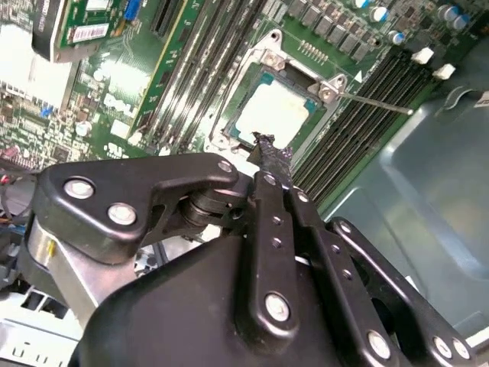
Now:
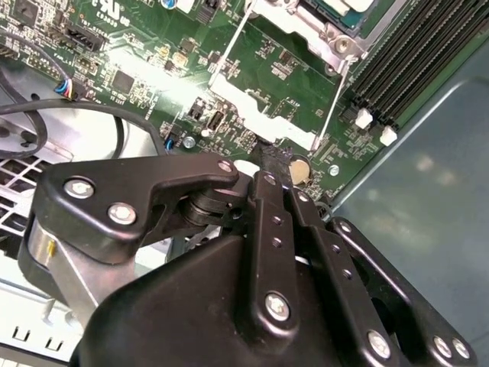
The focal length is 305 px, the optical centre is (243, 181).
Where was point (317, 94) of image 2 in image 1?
hidden
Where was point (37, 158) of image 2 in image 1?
hidden
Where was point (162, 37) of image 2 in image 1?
hidden
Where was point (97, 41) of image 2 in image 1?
hidden
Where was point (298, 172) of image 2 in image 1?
hidden
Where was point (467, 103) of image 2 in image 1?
[357, 205]
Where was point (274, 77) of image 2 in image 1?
hidden
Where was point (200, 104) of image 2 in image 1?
hidden
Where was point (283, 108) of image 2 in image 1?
hidden
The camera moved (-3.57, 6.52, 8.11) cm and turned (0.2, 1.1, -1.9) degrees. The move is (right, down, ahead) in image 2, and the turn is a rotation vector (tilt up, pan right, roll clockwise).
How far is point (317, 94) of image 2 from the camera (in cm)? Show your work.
Match in image 1: hidden, so can't triangulate
Depth by eye ≈ 18.4 cm
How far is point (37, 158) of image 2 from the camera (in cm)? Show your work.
Match in image 1: hidden, so can't triangulate
Depth by eye ≈ 21.2 cm
